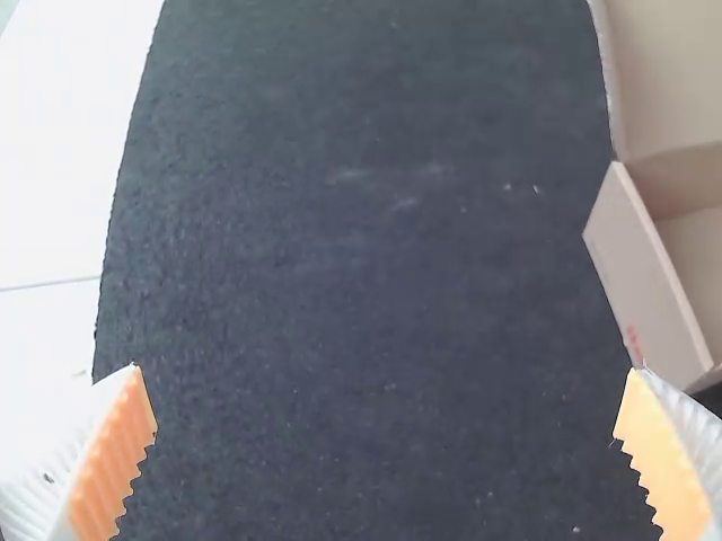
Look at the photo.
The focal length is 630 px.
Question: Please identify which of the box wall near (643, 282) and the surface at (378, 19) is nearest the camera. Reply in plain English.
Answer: Of the surface at (378, 19) and the box wall near (643, 282), the one nearer the lens is the box wall near (643, 282).

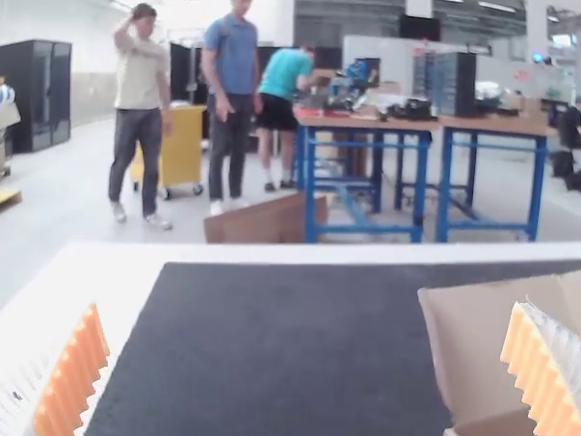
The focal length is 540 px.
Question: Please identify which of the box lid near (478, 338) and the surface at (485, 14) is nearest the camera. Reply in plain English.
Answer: Of the surface at (485, 14) and the box lid near (478, 338), the one nearer the lens is the box lid near (478, 338).

